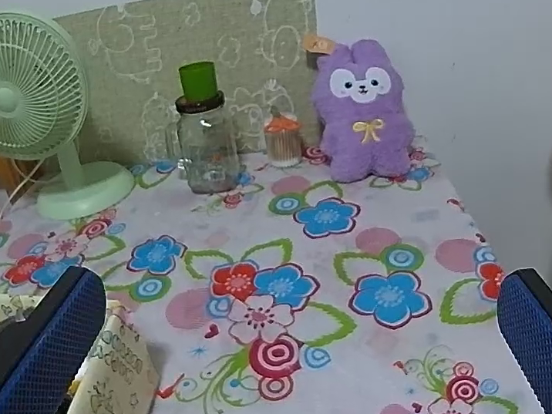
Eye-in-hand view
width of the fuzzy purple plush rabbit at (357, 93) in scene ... 12.2 centimeters
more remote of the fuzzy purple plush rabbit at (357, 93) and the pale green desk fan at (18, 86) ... The fuzzy purple plush rabbit
